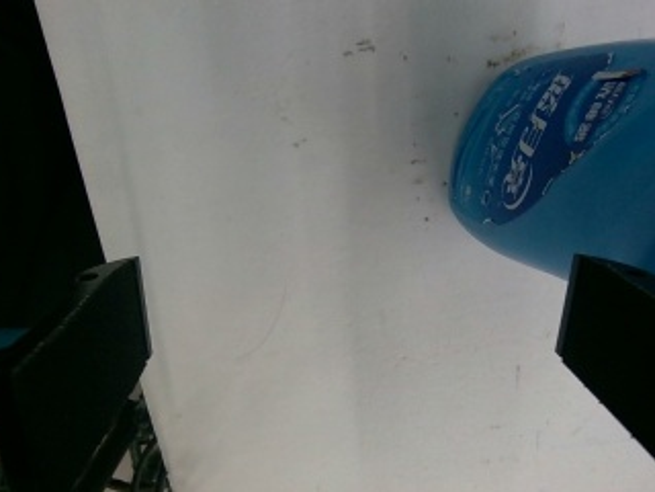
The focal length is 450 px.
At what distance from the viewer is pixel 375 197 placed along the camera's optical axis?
0.815ft

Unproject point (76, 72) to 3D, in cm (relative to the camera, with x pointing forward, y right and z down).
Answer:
(22.5, -13.1, -9.1)

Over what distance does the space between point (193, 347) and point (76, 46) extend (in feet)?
0.589

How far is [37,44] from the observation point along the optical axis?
316 mm

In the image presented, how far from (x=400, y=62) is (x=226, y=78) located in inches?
3.54

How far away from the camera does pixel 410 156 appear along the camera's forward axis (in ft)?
0.796

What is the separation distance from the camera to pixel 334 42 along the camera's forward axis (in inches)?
8.84

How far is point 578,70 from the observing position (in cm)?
15.7

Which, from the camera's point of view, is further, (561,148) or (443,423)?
(443,423)

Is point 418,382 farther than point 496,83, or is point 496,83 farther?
point 418,382

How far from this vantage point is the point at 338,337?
0.272 meters

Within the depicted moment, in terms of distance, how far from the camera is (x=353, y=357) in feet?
0.908

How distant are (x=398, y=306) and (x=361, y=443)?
100 millimetres

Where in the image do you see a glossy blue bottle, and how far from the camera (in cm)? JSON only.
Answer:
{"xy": [608, 162], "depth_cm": 12.7}

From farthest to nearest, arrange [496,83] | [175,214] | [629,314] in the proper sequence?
1. [175,214]
2. [496,83]
3. [629,314]

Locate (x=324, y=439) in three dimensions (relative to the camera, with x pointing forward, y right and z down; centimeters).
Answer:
(29.4, -0.2, 12.8)

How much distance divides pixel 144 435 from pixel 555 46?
0.330 meters

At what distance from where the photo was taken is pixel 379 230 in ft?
0.833
